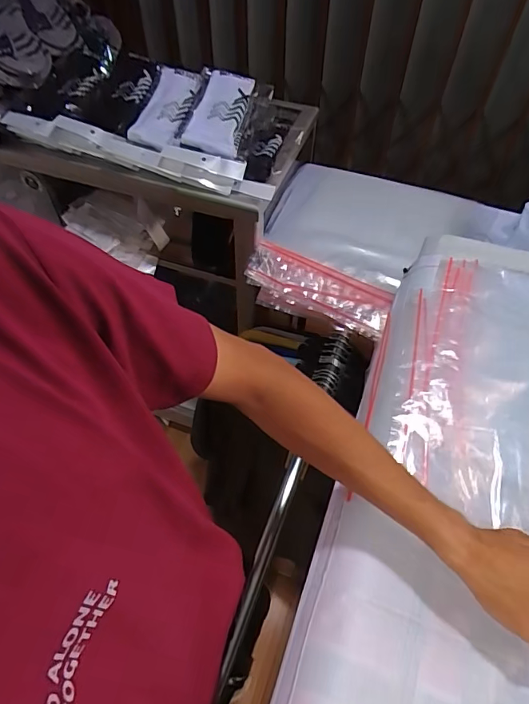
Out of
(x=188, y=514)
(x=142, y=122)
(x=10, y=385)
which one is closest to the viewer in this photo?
(x=10, y=385)

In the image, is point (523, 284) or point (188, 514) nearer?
point (188, 514)

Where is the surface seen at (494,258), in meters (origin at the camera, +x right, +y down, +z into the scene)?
(0.342, -0.140, 0.672)

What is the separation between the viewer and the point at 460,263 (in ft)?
2.178

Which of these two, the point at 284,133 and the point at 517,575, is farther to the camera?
the point at 284,133

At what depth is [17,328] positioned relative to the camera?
0.224 meters

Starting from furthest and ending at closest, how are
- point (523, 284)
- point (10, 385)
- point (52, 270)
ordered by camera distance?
point (523, 284)
point (52, 270)
point (10, 385)

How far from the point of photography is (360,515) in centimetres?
47.8

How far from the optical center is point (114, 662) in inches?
10.04

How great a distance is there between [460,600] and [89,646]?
346 mm

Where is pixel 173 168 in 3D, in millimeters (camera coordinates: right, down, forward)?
(-151, -303, 748)

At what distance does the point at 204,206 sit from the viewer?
0.789 meters

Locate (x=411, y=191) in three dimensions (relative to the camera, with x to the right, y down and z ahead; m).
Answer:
(0.296, -0.324, 0.909)

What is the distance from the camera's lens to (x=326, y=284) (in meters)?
0.789

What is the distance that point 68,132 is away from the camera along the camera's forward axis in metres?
0.783

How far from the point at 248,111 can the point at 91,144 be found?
0.917ft

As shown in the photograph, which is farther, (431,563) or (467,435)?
(467,435)

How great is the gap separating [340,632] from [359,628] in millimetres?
17

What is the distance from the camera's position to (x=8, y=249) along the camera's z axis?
22.4 centimetres

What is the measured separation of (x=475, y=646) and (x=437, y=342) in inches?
12.86

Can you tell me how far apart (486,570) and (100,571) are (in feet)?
1.034

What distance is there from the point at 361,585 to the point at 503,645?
0.133 meters

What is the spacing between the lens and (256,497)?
1.069 metres
